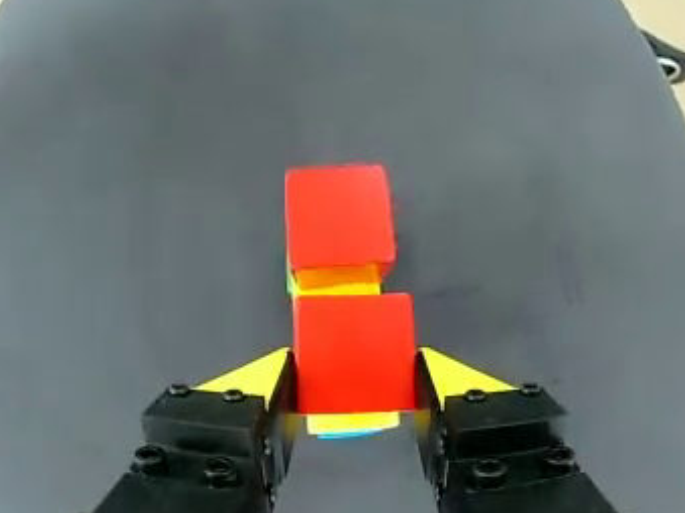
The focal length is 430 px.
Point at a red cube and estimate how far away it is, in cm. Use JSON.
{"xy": [354, 340], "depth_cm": 10.1}
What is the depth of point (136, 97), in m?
0.267
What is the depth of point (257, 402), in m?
0.077
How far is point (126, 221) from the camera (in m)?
0.232
